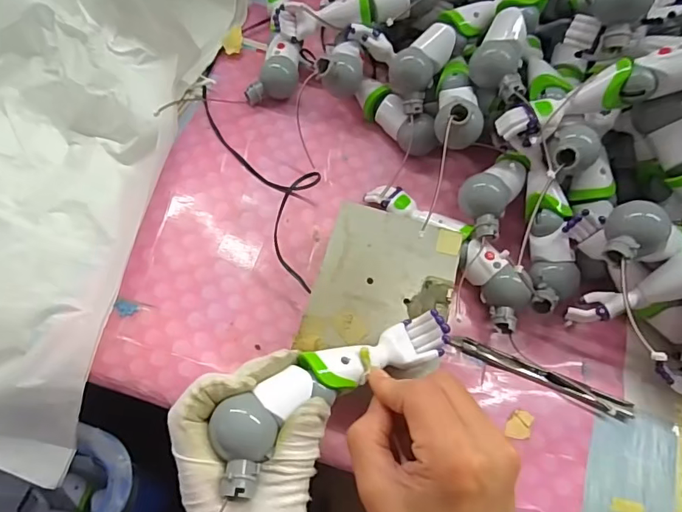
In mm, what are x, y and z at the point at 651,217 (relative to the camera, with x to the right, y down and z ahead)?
(201, -25, 333)

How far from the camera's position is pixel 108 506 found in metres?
0.341

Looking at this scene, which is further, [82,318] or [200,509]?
[82,318]

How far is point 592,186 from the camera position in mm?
395

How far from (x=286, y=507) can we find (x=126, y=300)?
7.94 inches

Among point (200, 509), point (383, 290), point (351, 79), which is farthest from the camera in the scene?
point (351, 79)

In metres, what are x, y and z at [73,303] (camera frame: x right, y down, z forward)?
(-0.199, 0.036, 0.348)

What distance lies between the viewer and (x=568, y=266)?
387mm

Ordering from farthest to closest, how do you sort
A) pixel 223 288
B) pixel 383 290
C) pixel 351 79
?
1. pixel 351 79
2. pixel 223 288
3. pixel 383 290

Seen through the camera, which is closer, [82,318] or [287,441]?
[287,441]

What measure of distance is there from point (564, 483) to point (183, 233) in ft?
1.093

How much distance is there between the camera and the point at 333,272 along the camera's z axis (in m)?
0.333

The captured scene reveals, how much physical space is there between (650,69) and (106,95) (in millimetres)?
409

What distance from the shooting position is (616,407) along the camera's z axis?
0.356 m

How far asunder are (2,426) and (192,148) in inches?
10.40

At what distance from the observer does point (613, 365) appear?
38.1 centimetres

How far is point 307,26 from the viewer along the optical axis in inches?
17.87

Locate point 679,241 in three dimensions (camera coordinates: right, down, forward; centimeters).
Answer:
(23.4, -1.0, 35.6)

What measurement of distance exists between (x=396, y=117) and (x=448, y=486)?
1.050 feet

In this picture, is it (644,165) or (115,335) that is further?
(644,165)

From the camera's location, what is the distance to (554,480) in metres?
0.339

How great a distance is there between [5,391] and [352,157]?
33.4 centimetres

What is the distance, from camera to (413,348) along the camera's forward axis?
1.002ft
